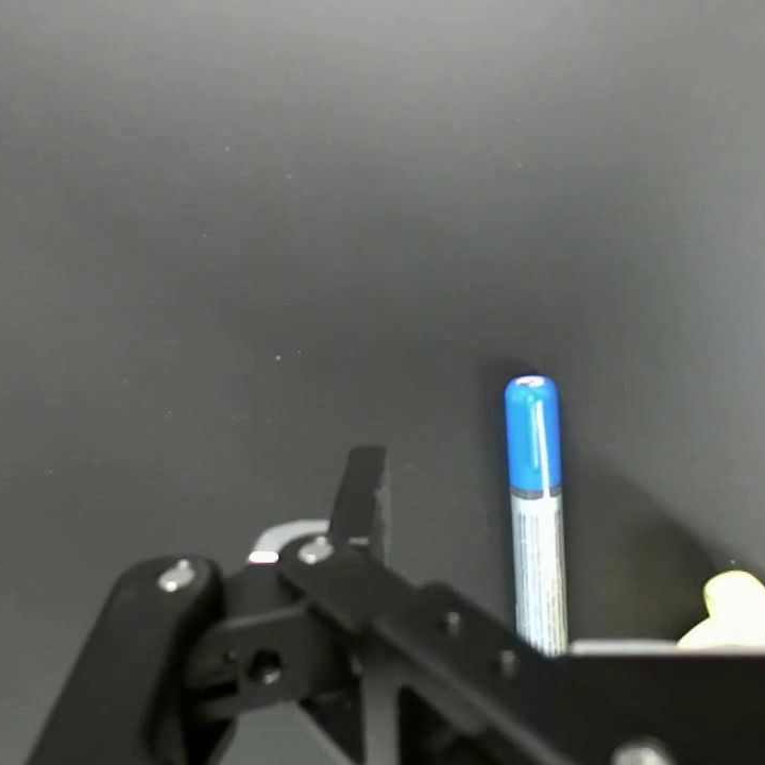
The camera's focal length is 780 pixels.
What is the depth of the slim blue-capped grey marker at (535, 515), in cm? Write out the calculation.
Actual span ~ 1.9 cm
Opposite edges: (510, 516), (563, 514)
Apparent span = sqrt((563 - 510)**2 + (516 - 514)**2) = 53 px
Distance = focal length * actual span / apparent span = 780 * 1.9 / 53 = 28.0 cm
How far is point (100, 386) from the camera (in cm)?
27.2
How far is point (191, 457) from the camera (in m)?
0.280
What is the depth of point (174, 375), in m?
0.271
